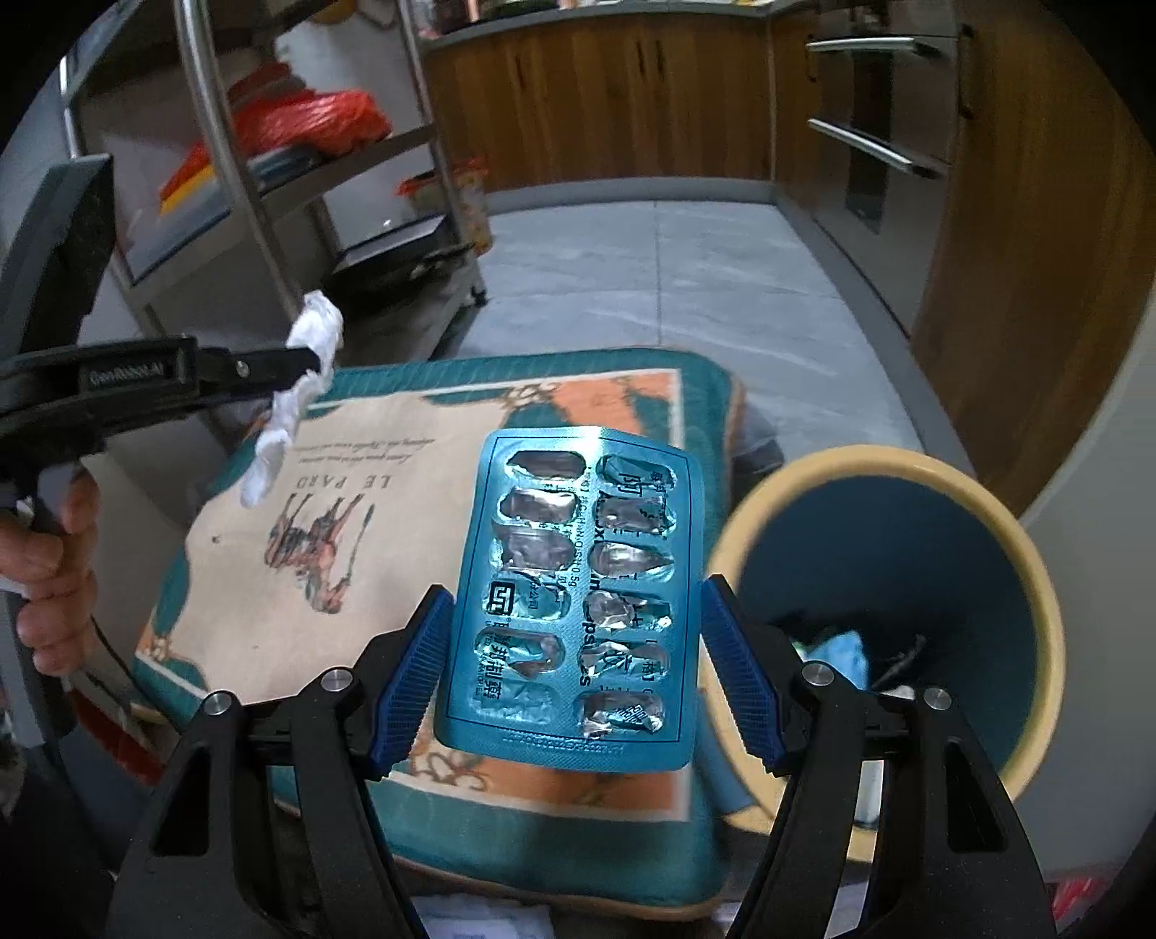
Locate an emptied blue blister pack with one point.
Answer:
(579, 578)
